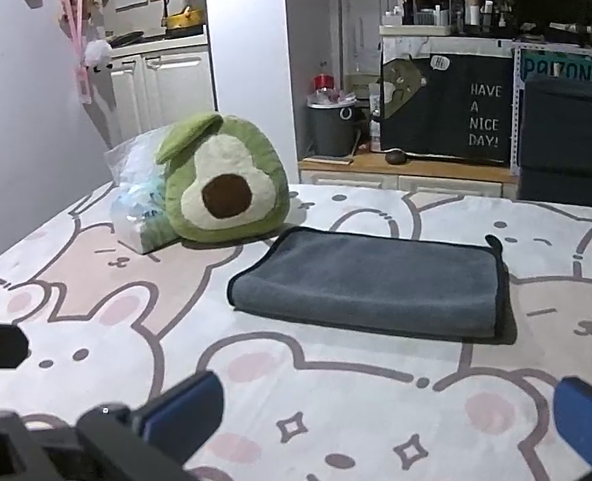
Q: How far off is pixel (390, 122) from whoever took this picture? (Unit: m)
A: About 2.304 m from the camera.
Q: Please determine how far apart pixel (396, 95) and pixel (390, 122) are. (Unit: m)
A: About 0.133 m apart.
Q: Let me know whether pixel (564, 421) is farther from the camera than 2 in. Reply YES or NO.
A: YES.
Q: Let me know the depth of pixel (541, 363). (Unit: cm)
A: 42.3 cm from the camera.
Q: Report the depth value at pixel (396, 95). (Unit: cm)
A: Around 223.4 cm.
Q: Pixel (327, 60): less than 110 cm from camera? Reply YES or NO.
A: NO.
